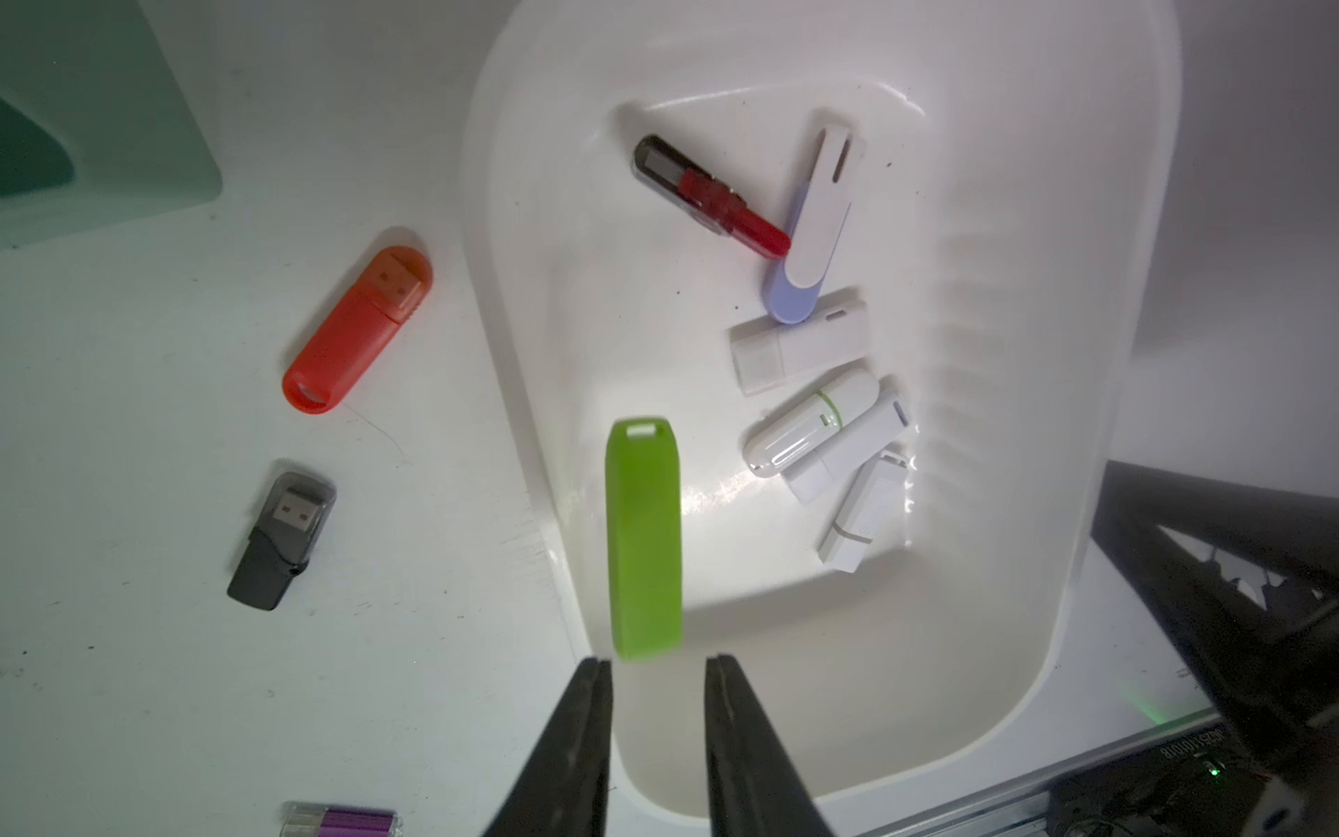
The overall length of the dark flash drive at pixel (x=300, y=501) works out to 5.4 cm.
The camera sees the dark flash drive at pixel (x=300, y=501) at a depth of 16.8 cm.
